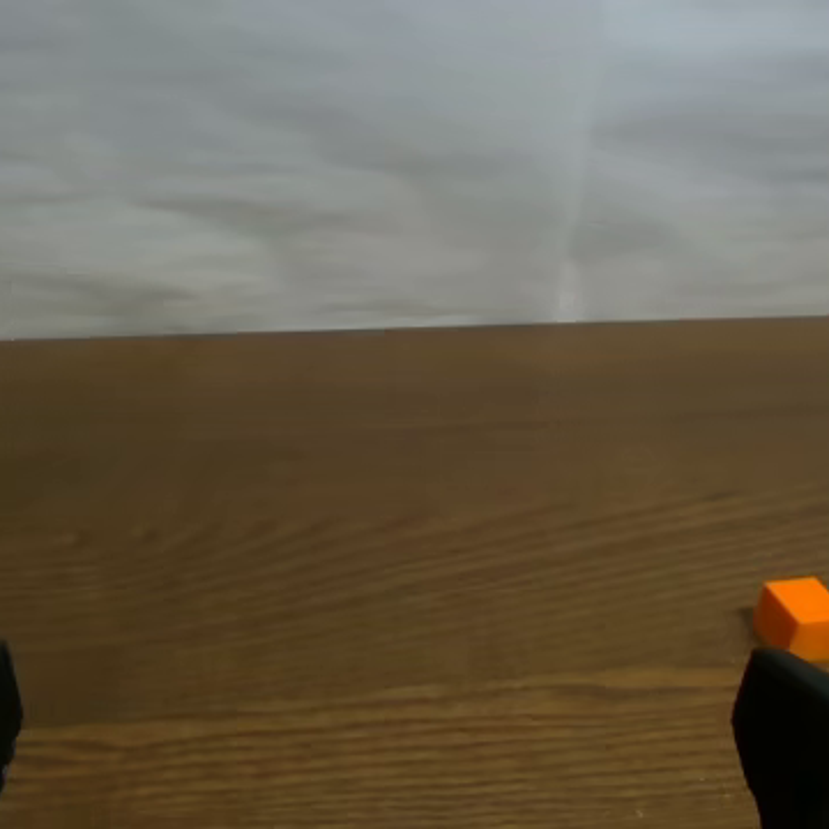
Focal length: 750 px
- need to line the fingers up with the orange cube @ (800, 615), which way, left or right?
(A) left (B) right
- B
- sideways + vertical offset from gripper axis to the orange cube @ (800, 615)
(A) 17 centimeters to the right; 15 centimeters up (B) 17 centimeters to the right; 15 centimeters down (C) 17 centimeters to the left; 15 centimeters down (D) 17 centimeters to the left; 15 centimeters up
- B
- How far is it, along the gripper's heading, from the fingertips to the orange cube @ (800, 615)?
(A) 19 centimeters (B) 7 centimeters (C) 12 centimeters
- A
